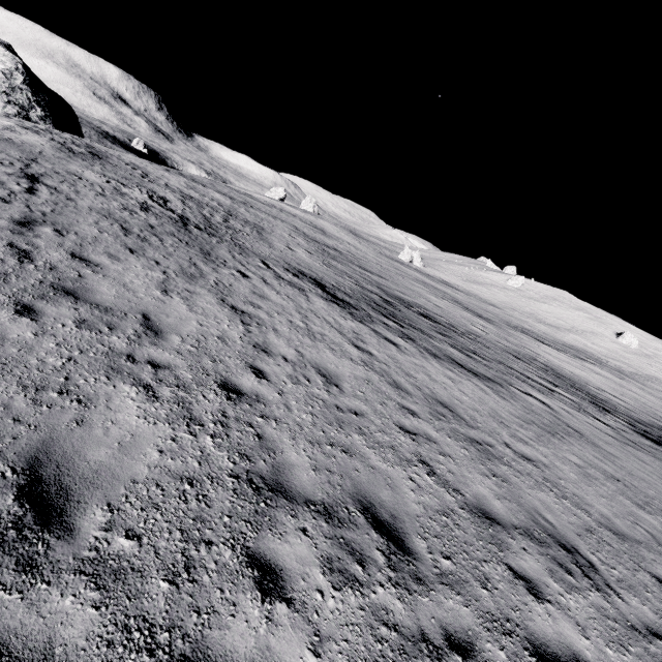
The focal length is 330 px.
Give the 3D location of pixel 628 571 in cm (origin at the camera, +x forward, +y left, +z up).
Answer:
(636, -572, -462)

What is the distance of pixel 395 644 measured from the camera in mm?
3449

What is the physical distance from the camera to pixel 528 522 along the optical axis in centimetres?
640

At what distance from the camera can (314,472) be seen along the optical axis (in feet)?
17.0

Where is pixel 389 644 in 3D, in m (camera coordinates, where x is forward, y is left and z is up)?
(3.42, -0.60, -3.25)

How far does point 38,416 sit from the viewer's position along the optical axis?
4.04 metres

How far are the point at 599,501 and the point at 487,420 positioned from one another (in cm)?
317

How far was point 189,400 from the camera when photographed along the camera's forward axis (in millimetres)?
5426

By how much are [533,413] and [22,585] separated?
1502 cm

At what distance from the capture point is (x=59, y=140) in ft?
76.4

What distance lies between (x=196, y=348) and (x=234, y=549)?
4.28 metres

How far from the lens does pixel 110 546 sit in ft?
10.3

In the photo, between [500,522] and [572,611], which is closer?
[572,611]

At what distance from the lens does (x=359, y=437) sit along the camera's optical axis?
259 inches

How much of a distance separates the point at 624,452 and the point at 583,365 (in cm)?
2816

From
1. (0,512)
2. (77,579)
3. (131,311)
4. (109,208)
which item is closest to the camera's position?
(77,579)

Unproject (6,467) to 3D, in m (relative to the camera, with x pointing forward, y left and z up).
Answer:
(3.39, 3.32, -1.39)

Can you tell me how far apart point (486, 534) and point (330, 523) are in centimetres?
300

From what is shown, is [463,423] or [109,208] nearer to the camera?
[463,423]

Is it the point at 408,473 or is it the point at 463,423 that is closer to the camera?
the point at 408,473

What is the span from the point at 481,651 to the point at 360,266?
3287 cm

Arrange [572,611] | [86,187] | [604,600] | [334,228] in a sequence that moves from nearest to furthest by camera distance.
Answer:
[572,611], [604,600], [86,187], [334,228]

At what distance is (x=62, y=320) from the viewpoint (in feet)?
19.2
